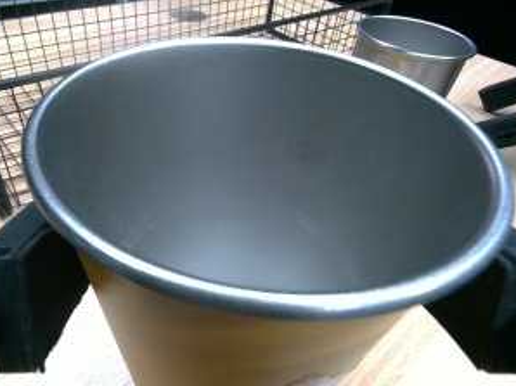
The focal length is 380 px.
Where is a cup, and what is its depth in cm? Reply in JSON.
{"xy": [442, 47], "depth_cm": 27.4}
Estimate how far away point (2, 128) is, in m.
0.28
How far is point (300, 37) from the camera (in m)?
0.46
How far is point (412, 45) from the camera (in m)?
0.29
